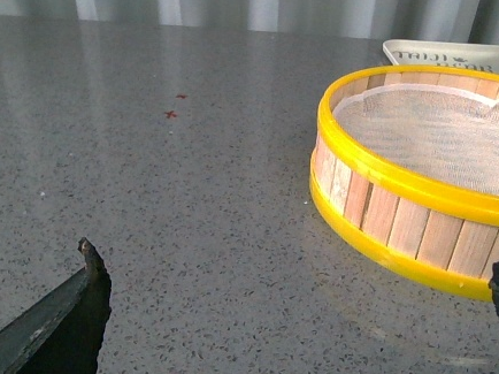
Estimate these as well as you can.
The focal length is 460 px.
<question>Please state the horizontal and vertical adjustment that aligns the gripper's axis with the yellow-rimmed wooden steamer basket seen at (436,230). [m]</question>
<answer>Go 0.092 meters to the right and 0.086 meters down.</answer>
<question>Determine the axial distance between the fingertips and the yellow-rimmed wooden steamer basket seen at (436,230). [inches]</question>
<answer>5.1 inches in the pointing direction.</answer>
